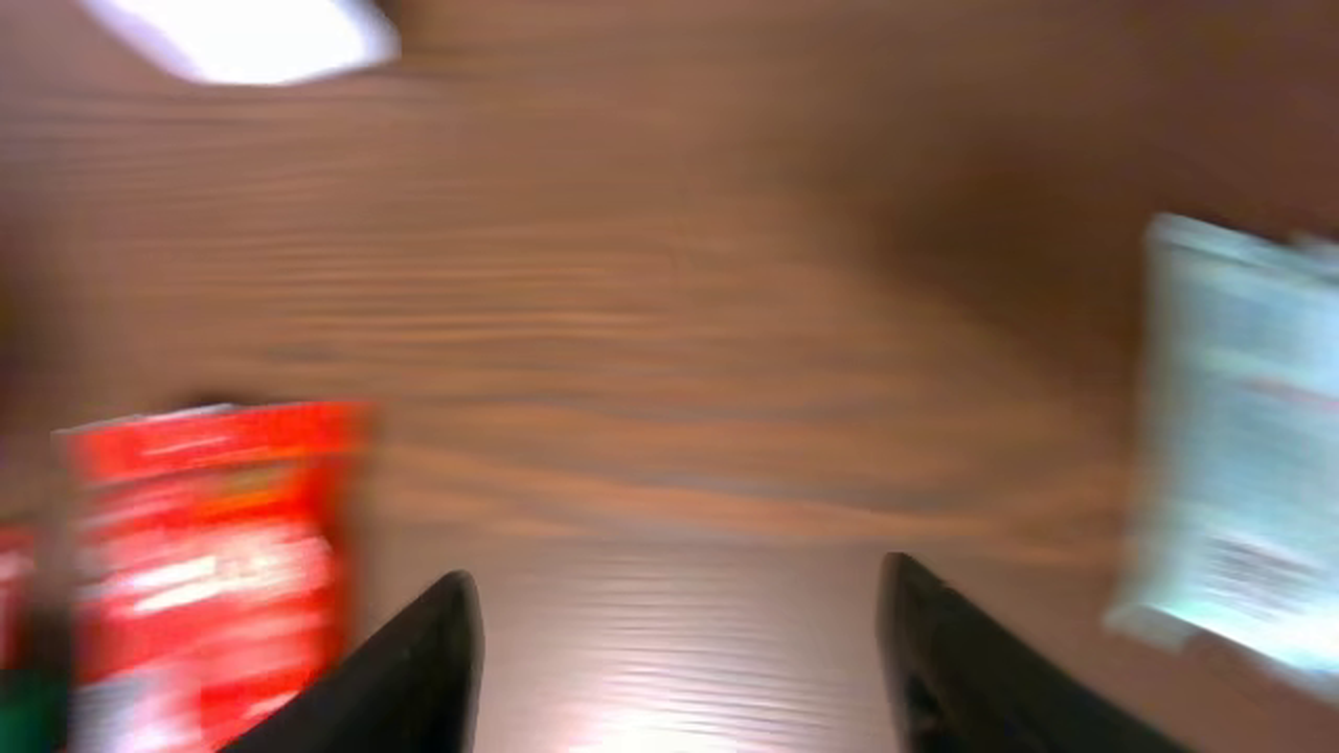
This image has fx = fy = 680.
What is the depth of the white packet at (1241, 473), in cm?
21.9
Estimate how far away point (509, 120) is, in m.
0.297
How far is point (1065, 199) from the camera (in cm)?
23.7
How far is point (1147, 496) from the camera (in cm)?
22.0
